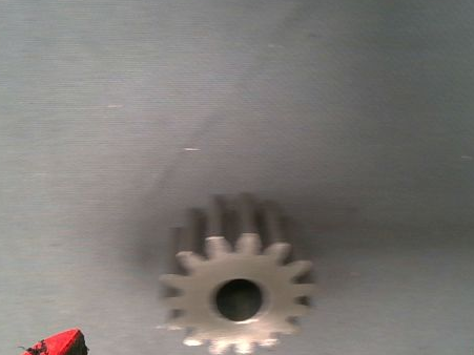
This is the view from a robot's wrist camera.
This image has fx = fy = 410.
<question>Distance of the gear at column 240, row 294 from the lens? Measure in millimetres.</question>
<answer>Roughly 116 mm</answer>
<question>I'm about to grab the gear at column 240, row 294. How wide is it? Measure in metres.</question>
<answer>Roughly 0.039 m</answer>
